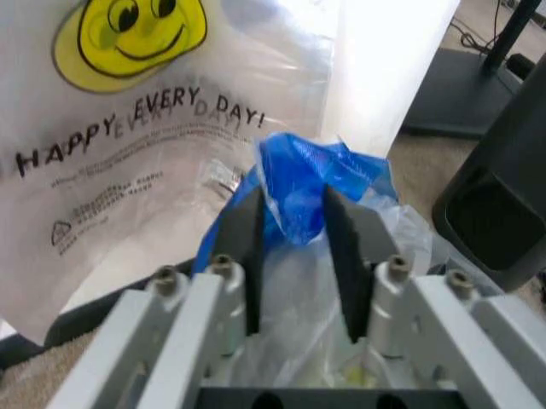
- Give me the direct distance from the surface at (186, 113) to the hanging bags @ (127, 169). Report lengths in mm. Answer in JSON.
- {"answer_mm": 68}
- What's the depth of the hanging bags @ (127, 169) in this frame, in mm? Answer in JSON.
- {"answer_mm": 256}
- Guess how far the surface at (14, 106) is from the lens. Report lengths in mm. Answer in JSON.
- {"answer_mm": 166}
